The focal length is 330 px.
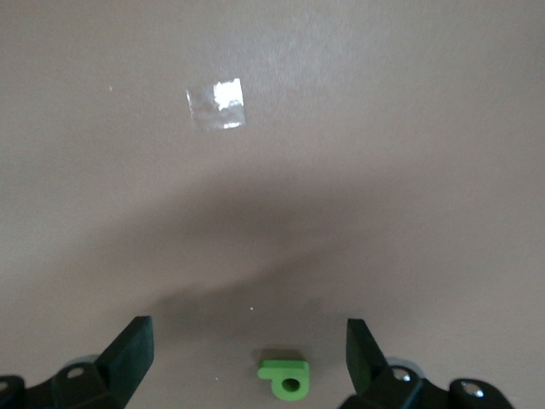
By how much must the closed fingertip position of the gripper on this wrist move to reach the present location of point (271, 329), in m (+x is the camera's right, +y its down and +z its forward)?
(0.009, 0.020, 0.048)

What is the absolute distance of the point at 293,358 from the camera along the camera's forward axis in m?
0.215

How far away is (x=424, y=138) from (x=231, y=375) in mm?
192

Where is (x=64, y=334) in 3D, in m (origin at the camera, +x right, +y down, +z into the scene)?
(-0.140, 0.085, 0.217)

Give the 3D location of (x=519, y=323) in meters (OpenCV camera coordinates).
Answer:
(0.154, 0.074, 0.205)

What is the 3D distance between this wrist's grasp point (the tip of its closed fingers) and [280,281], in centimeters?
4.5

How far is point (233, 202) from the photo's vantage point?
0.643ft

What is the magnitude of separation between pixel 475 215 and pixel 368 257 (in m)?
0.067

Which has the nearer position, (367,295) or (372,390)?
(372,390)

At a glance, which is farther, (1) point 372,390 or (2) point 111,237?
(2) point 111,237

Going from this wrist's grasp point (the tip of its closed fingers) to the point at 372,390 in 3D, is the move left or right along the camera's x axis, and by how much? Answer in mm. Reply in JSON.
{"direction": "right", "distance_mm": 40}

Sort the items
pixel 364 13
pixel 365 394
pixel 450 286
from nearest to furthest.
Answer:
1. pixel 365 394
2. pixel 364 13
3. pixel 450 286

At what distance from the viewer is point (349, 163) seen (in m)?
0.189

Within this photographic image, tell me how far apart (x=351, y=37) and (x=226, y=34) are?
2.67 inches

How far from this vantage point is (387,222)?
0.641 feet

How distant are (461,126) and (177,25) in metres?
0.166

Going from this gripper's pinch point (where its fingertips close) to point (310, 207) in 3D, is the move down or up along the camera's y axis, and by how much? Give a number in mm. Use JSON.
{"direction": "up", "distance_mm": 59}

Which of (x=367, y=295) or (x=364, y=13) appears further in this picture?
(x=367, y=295)

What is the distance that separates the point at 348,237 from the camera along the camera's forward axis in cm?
19.8

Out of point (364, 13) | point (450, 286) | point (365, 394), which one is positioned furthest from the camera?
point (450, 286)

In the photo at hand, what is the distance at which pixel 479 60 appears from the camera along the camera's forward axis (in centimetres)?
17.7

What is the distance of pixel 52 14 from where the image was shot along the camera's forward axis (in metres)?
0.178

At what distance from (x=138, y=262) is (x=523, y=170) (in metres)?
0.235

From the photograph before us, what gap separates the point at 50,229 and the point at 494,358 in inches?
11.52

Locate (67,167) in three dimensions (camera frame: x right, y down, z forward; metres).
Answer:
(-0.123, -0.023, 0.195)

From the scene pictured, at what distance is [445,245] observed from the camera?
197 mm

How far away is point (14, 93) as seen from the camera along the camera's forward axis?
0.614 ft
